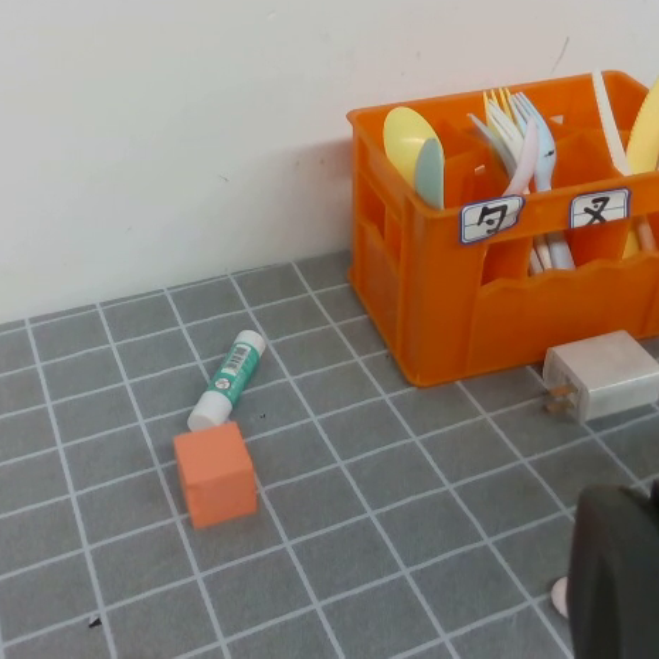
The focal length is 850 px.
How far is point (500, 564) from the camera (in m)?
0.447
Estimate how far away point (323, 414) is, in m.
0.537
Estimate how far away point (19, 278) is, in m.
0.605
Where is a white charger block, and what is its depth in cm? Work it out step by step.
Pixel: (604, 377)
Edges: (547, 391), (655, 360)
Size in pixels = √((655 - 547)² + (391 - 360)²) = 112 px
Physical size ≈ 6.7 cm
Depth = focal length × physical size / size in pixels = 850 × 6.7 / 112 = 50.8 cm
